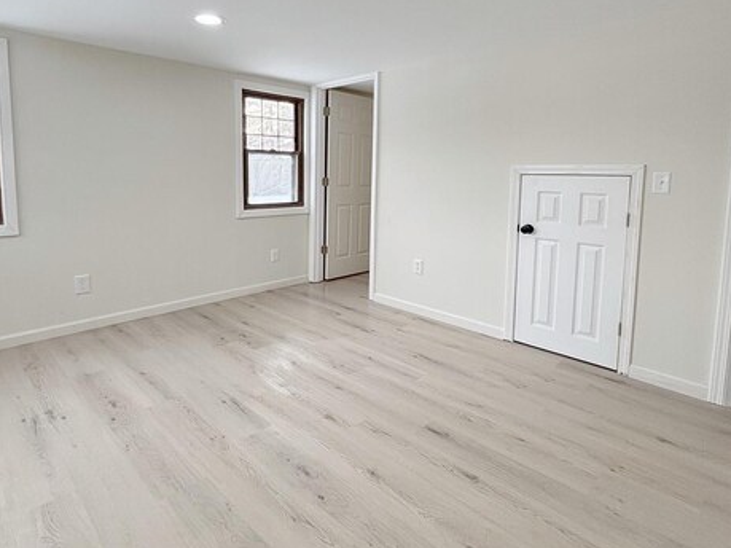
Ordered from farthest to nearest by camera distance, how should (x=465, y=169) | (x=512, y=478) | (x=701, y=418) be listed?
(x=465, y=169), (x=701, y=418), (x=512, y=478)

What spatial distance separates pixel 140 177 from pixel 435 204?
246cm

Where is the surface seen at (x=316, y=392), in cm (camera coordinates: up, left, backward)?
(-68, 29, -282)

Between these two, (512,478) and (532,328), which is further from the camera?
(532,328)

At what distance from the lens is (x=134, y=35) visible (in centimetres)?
330

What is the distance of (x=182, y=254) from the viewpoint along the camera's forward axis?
4.37 m

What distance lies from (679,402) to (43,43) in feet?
15.2

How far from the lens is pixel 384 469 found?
6.92ft

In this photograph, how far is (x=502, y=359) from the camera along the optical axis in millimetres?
3388

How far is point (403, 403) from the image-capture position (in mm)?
2710

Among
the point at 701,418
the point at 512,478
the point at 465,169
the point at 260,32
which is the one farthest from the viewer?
the point at 465,169

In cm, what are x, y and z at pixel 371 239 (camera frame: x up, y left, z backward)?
(33, -6, -469)

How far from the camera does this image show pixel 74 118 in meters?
3.52

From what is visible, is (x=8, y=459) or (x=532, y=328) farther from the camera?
(x=532, y=328)

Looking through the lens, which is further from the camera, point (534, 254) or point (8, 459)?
point (534, 254)

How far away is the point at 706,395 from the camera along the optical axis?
9.25 ft

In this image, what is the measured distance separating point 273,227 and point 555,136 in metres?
2.89

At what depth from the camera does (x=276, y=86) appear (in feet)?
15.9

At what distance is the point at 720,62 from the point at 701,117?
0.90ft

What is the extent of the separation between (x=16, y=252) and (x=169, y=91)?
1738 millimetres

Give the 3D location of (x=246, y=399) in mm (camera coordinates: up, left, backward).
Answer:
(-689, 665, -2715)

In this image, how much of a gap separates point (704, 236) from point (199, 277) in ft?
12.7

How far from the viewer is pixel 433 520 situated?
1.81m
